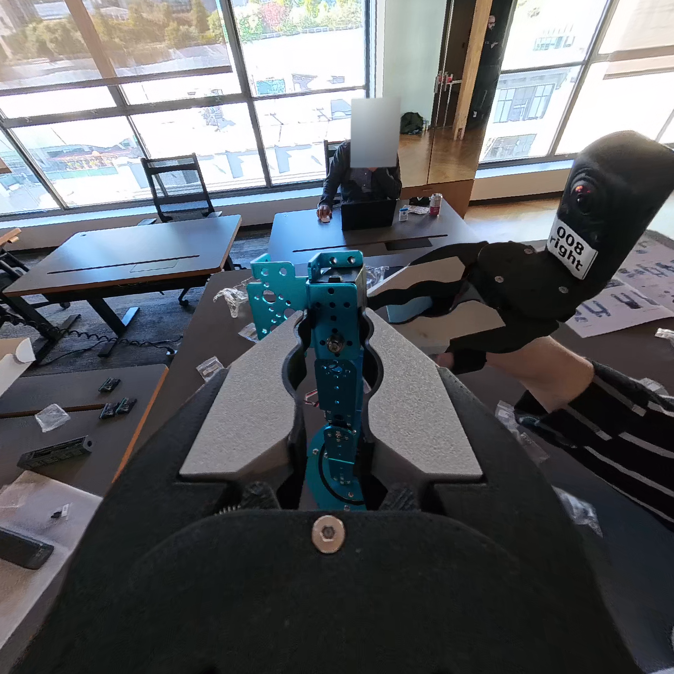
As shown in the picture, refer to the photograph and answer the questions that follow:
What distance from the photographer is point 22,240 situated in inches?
131.30

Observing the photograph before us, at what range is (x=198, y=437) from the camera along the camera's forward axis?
0.07m

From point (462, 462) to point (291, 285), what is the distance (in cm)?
10.9

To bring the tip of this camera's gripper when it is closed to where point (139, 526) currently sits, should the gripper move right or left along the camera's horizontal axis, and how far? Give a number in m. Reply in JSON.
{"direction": "left", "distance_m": 0.038}

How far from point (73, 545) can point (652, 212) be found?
42.39 inches

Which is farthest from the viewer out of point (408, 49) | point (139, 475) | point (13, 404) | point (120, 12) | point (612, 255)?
point (120, 12)

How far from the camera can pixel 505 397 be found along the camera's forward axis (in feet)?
1.49

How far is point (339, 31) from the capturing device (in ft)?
8.26

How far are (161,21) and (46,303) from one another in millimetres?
2571

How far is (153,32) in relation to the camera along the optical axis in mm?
2446

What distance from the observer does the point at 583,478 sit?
364 millimetres

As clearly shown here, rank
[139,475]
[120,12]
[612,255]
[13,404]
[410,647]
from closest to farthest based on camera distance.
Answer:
[410,647], [139,475], [612,255], [13,404], [120,12]

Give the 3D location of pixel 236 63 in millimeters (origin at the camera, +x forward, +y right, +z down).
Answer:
(2607, -930, -2520)

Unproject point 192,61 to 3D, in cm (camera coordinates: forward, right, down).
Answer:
(258.9, -132.6, -251.8)

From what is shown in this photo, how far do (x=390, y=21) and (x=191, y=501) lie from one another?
3.11 meters

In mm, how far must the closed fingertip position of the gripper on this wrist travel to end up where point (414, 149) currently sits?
3128

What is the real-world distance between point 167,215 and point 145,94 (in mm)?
1404

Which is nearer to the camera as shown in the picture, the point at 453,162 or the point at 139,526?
the point at 139,526

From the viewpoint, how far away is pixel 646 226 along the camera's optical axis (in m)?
0.15

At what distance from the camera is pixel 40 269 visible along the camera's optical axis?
1722 mm

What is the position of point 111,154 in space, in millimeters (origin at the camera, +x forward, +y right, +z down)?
(3052, -2438, -1972)

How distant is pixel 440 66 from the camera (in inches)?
89.23

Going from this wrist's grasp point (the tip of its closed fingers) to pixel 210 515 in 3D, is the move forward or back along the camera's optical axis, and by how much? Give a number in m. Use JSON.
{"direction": "back", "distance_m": 0.096}

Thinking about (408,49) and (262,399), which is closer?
(262,399)

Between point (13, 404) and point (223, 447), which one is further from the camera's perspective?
point (13, 404)

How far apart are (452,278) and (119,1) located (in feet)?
12.80

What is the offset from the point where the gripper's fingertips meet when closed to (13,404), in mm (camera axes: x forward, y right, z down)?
(823, -1114, 246)
